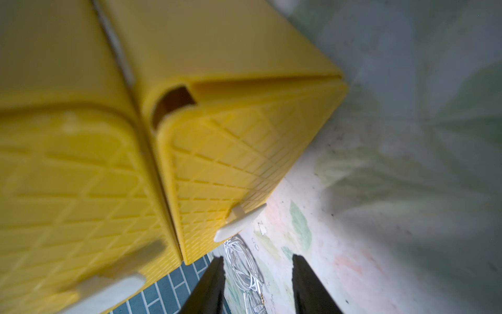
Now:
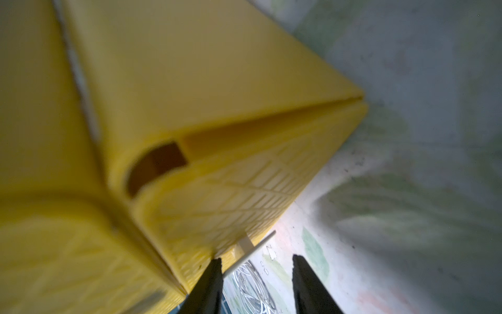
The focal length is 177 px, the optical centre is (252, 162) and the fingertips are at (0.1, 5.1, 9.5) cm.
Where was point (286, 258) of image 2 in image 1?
[275, 232]
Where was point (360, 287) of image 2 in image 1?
[337, 251]
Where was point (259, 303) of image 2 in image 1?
[249, 278]
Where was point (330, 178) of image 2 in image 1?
[316, 153]
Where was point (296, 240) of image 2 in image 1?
[285, 213]
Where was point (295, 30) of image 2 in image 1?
[291, 15]
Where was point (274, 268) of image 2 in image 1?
[264, 243]
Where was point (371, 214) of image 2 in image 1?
[347, 184]
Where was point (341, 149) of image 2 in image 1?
[325, 125]
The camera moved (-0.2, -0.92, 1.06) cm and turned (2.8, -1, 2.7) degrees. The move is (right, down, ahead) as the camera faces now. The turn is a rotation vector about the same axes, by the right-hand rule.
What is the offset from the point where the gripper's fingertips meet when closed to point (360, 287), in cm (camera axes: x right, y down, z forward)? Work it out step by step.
Match in image 1: (337, 251)
Lens distortion: small
With the camera's turn undone = (337, 251) rotated by (-2.8, 1, -2.7) degrees = (348, 259)
Parallax in y = 259 - 287 = -28 px
Pixels from centre = 259 - 162 = 97 px
Depth = (focal length · move down - pixels from centre · move ahead) / parallax = (177 · (-0.92) - 97 · 1.06) / (-28) = (-162.84 - 102.82) / (-28) = -265.66 / (-28) = 9.5 cm
Right of the camera ≈ 5.8 cm
Down from the camera ≈ 6.3 cm
From the fingertips = (right, down, depth) - fingertips = (5.8, 6.3, 9.5) - (0.1, 5.1, 9.5) = (5.7, 1.2, 0.0) cm
If I closed now, would that point be between the fingertips? no
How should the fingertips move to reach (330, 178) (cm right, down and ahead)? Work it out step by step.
Match in image 1: (316, 153)
Lens distortion: small
With the camera's turn undone = (316, 153) rotated by (-2.8, 1, -2.7) degrees = (319, 159)
Parallax in y = 159 - 178 = -19 px
Pixels from centre = 159 - 162 = -3 px
Depth = (focal length · move down - pixels from centre · move ahead) / parallax = (177 · (-0.92) - (-3) · 1.06) / (-19) = (-162.84 - (-3.18)) / (-19) = -159.66 / (-19) = 8.4 cm
Right of the camera = (x - centre x) · depth / focal length = (330 - 252) · 8.4 / 177 = 3.7 cm
Down from the camera = (y - centre y) · depth / focal length = (178 - 162) · 8.4 / 177 = 0.8 cm
From the fingertips = (right, down, depth) - fingertips = (3.7, 0.8, 8.4) - (0.1, 5.1, 9.5) = (3.6, -4.3, -1.1) cm
If I closed now, would that point be between the fingertips? no
